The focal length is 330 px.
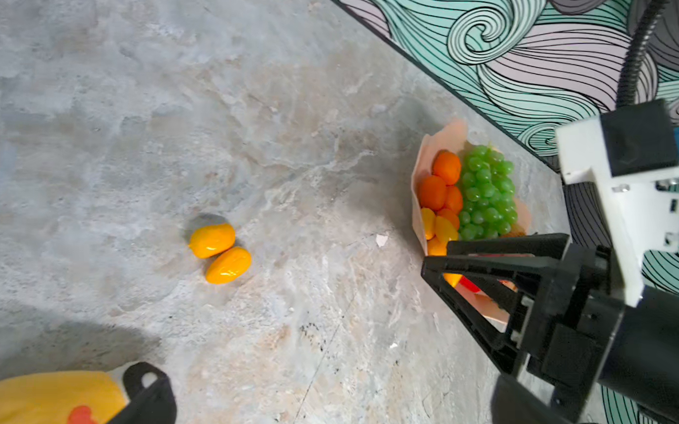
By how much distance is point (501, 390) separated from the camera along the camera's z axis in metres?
0.090

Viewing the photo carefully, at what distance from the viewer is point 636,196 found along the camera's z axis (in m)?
0.173

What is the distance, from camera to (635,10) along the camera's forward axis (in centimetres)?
49.8

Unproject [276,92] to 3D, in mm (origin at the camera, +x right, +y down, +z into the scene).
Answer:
(-72, -126, 372)

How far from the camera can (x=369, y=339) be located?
36.0 cm

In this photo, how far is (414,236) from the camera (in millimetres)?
444

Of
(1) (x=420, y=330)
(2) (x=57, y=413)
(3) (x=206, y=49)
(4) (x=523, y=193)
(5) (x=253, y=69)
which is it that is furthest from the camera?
(4) (x=523, y=193)

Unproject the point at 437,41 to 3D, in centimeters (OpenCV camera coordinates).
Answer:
(16.9, -27.7, 57.0)

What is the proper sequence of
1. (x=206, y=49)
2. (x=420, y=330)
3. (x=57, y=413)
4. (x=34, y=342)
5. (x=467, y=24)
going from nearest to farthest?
(x=57, y=413), (x=34, y=342), (x=206, y=49), (x=420, y=330), (x=467, y=24)

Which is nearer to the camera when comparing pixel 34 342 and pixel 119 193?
pixel 34 342

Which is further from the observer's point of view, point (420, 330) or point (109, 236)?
point (420, 330)

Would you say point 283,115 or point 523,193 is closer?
point 283,115

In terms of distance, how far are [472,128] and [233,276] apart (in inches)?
20.39

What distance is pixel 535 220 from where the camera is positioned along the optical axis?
66.5 centimetres

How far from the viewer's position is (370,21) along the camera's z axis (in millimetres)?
541

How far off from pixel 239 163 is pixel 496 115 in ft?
1.974

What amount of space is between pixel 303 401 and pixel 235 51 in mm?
335

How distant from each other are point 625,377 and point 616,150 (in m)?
0.105

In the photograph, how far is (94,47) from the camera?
0.891 feet

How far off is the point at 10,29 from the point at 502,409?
0.371 metres

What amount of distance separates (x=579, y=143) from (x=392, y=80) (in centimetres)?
37.0

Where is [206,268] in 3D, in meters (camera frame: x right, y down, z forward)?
(-0.113, 0.045, 0.281)

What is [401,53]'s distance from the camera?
575 mm
